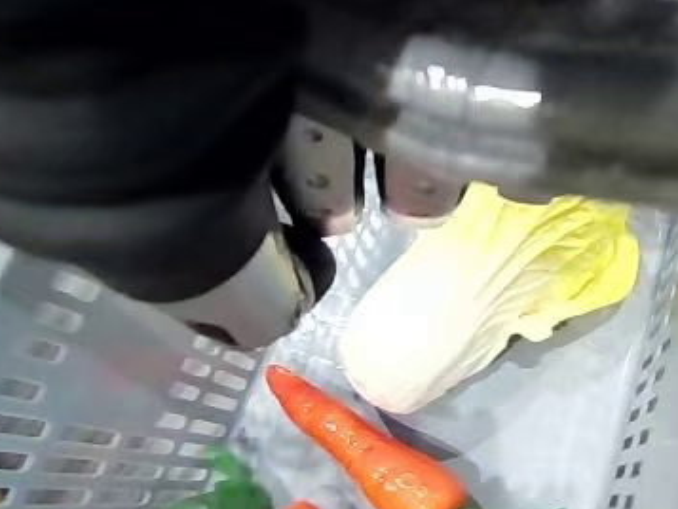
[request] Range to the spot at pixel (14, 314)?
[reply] Roughly 9.4 inches from the viewpoint.
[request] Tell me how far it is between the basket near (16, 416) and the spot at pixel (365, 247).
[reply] Around 8.6 inches, point to point.
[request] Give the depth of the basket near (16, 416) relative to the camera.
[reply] Looks like 9.8 inches.
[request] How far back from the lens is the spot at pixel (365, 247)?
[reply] Around 14.8 inches.
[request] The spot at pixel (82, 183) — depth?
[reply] Roughly 2.4 inches.
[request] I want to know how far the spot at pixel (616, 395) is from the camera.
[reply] Its depth is about 11.9 inches.
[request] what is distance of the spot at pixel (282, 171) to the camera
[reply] Depth: 4.0 inches.
